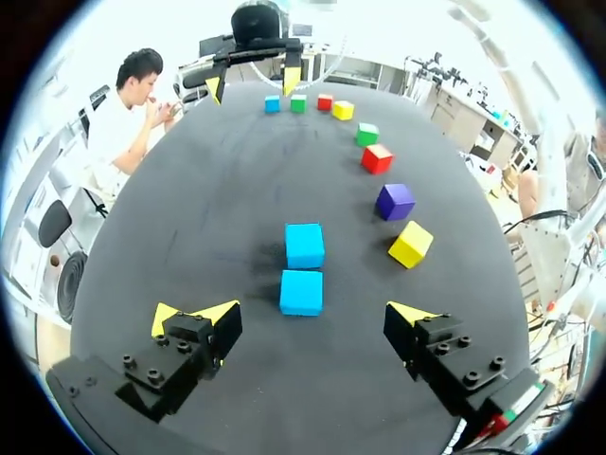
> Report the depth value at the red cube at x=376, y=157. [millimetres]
248 millimetres.
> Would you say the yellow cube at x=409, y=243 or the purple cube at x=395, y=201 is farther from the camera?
The purple cube.
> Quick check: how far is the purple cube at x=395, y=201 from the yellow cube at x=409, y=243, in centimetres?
5.2 centimetres.
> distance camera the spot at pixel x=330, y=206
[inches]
9.0 inches.
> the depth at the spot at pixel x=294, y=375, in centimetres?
13.1 centimetres.
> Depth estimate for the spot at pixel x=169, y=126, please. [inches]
31.6 inches.
